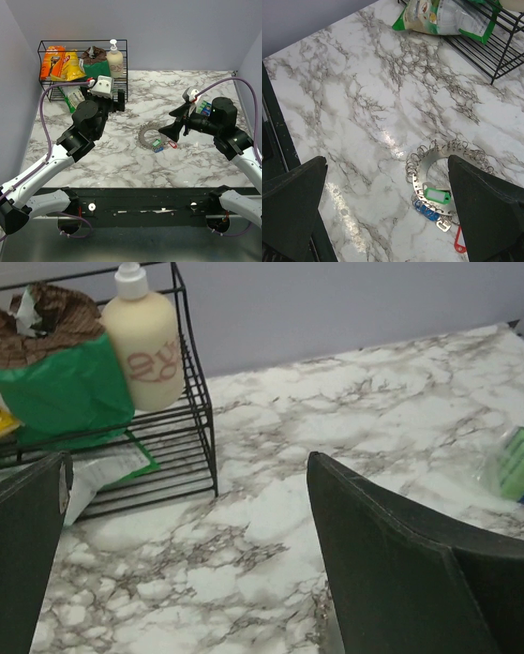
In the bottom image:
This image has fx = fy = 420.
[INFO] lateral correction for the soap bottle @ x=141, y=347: Left by 5.8 centimeters.
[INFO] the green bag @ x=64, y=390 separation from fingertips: 28.3 centimeters.
